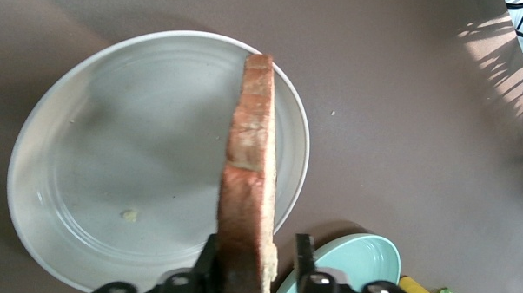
[request] Which way is the plate at column 105, row 139 from the fingertips, left or right, and how far?
A: 10.4 cm to the right
B: 10.4 cm to the left
[reply] B
[request] How far do I shift left or right to line up with the toast at column 248, row 175 (centimeters)?
[reply] 0.1 cm to the left.
[request] would 2.5 cm of forward travel leave the gripper short of the plate at column 105, row 139
A: No
B: Yes
[reply] B
[request] Give me the range from the camera to the toast at column 248, row 175.
A: 8.1 cm
B: 11.9 cm
C: 17.5 cm
D: 25.8 cm
[reply] B
[request] how much up/down does the arm need to go, in the gripper's frame, to face the toast at column 248, row 175 straight on
A: 4.8 cm up
B: 4.8 cm down
[reply] A
